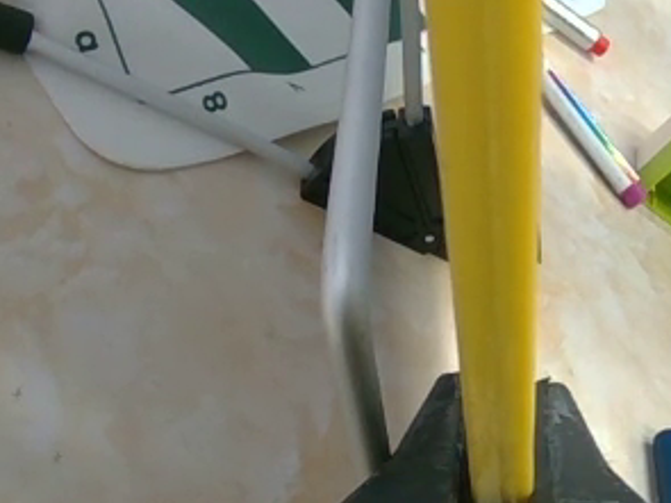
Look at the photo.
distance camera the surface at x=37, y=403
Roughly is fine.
I'd say 20 cm.

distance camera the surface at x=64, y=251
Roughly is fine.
I'd say 23 cm.

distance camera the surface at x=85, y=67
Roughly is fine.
I'd say 26 cm.

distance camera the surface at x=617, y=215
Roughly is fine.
I'd say 37 cm.

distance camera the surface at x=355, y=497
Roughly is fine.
I'd say 10 cm.

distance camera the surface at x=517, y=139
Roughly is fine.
I'd say 7 cm.

